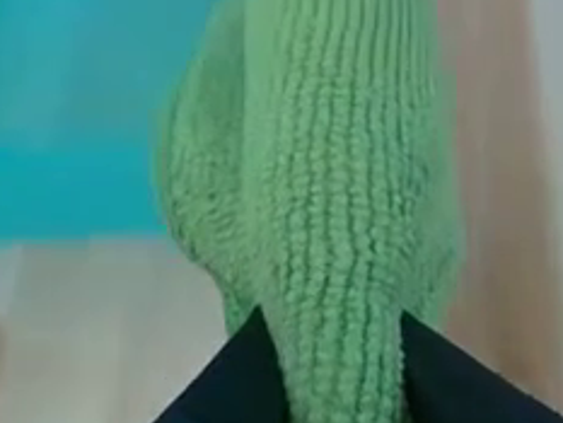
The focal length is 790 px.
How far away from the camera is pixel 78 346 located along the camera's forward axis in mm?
254

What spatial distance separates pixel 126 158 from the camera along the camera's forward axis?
8.39 inches

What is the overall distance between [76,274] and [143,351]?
1.54 inches

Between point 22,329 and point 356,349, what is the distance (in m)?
0.200

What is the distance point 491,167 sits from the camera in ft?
0.868

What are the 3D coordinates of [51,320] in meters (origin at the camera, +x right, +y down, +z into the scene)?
(-0.077, 0.037, 0.260)

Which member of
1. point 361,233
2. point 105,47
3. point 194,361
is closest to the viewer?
point 361,233

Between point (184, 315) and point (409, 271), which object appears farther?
point (184, 315)

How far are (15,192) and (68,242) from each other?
0.139 feet

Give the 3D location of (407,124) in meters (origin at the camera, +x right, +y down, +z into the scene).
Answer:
(0.016, -0.011, 0.102)

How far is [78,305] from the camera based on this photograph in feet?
0.858

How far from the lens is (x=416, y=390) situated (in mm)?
81

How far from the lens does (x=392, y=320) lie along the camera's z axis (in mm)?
90

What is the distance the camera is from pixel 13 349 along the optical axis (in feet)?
0.842

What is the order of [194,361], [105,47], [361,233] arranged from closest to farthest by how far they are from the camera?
[361,233] → [194,361] → [105,47]

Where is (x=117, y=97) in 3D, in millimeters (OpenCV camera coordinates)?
(-64, -44, 302)

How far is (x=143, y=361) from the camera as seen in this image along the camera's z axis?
0.249 metres

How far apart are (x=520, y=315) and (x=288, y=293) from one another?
0.545ft

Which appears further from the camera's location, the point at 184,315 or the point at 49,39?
the point at 49,39

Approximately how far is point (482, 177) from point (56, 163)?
138 mm

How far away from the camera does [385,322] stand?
89mm
